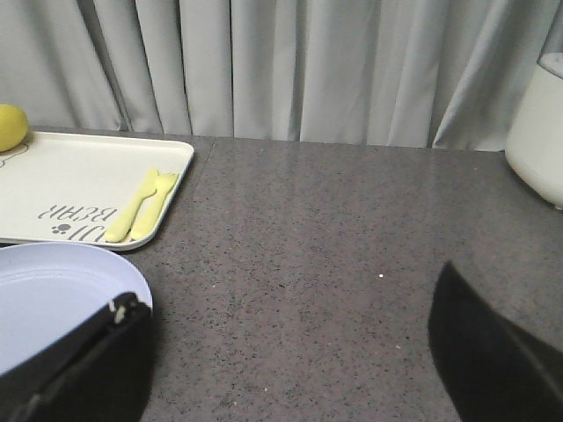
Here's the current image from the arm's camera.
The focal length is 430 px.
What depth would a depth sensor at the camera report for the surface at (533, 213)? In cm, please.
58.1
Does the surface at (360, 135) fall at a range of less than 100 centimetres from the camera? Yes or no?
yes
Checking: how far is the surface at (206, 206) from my camera right now? In cm, please.
55.5
What's the 3D distance the surface at (447, 125) to the surface at (142, 207)? In cm, please.
50.0
Which is nearer to the camera, would you say: the surface at (142, 207) or the surface at (447, 125)?
surface at (142, 207)
Quick one: depth of the surface at (160, 131)? In cm, please.
74.5
